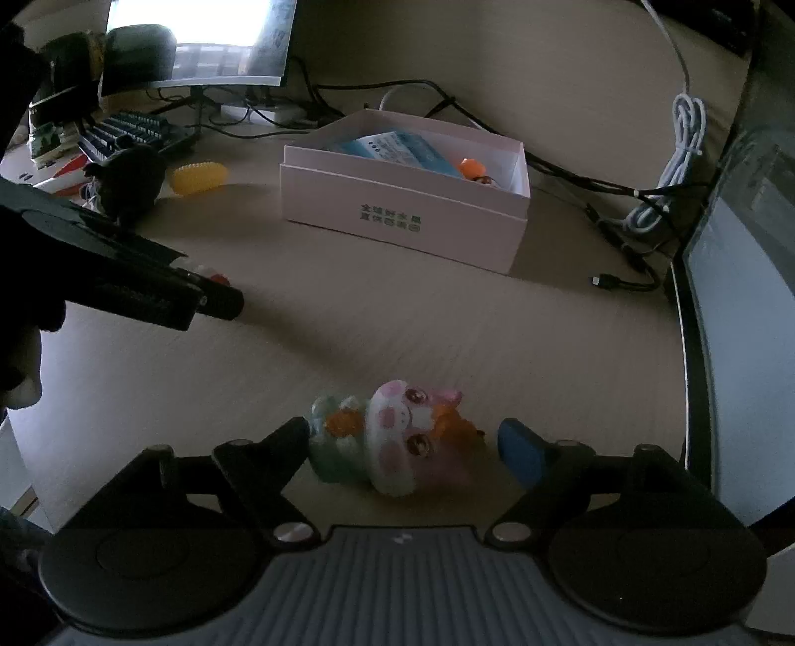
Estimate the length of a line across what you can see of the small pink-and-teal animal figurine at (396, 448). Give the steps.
Real size ≈ 3.9 cm
Edges: (387, 382), (403, 495)
Size in pixels = √((403 − 387)² + (495 − 382)²) = 114 px
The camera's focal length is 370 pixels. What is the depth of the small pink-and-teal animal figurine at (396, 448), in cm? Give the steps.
Distance = focal length × real size / size in pixels = 370 × 3.9 / 114 = 12.7 cm
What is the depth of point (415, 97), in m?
0.460
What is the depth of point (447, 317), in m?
0.245
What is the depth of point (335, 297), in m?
0.244
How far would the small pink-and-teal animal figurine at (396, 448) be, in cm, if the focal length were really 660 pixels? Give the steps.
Distance = focal length × real size / size in pixels = 660 × 3.9 / 114 = 22.6 cm
